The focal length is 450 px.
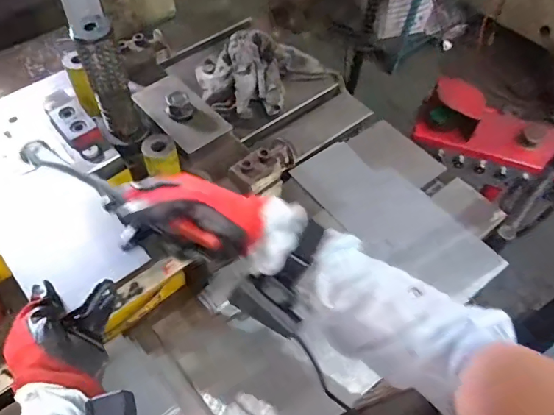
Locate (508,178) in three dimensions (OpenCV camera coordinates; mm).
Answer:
(624, -73, 1279)

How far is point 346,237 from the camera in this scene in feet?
1.362

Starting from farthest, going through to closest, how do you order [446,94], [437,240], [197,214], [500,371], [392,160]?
1. [446,94]
2. [392,160]
3. [437,240]
4. [197,214]
5. [500,371]

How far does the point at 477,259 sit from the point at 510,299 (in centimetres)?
130.9

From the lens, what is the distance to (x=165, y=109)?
2.220 ft

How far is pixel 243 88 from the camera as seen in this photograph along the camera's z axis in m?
0.883

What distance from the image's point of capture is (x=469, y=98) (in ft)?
3.904

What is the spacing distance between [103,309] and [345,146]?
0.580 meters

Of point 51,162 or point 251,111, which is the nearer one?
point 51,162

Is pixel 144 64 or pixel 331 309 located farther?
pixel 144 64

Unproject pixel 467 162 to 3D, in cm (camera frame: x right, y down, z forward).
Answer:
(52.3, -12.0, 130.4)

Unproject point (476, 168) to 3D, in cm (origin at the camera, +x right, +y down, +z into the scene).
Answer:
(55.0, -10.2, 130.9)

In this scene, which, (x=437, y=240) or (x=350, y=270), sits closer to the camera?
(x=350, y=270)

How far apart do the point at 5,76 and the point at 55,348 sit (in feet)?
3.734

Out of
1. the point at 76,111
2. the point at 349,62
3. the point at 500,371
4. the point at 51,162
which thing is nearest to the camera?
the point at 500,371

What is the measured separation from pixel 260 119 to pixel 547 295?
4.767 feet

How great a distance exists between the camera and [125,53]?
733 mm

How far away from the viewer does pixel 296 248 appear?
1.281 feet

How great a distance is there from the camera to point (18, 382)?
1.150 feet

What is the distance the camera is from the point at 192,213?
0.381 metres

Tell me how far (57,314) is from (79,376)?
0.260 feet

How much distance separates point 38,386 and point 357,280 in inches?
10.77

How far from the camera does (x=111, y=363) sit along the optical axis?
21.43 inches
